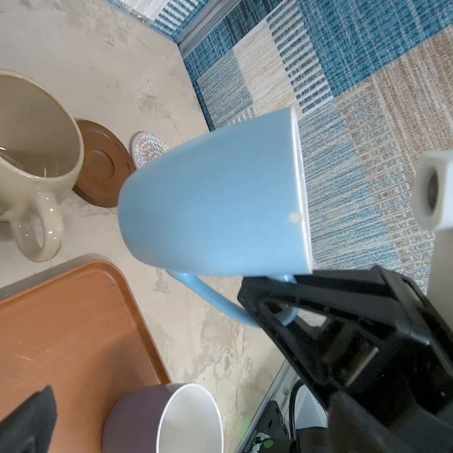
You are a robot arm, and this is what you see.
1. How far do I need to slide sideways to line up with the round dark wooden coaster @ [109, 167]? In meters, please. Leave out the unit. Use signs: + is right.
-0.10
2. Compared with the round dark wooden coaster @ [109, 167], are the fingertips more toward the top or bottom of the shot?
bottom
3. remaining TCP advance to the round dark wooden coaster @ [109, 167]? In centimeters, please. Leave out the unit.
33
